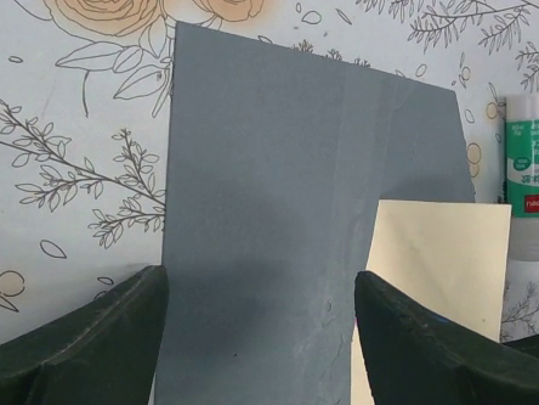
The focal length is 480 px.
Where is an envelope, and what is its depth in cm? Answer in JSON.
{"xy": [440, 252], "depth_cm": 20.2}
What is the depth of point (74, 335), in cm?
9.0
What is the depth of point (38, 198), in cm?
13.2
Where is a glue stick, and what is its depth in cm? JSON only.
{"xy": [529, 121], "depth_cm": 22.3}
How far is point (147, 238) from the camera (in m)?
0.149
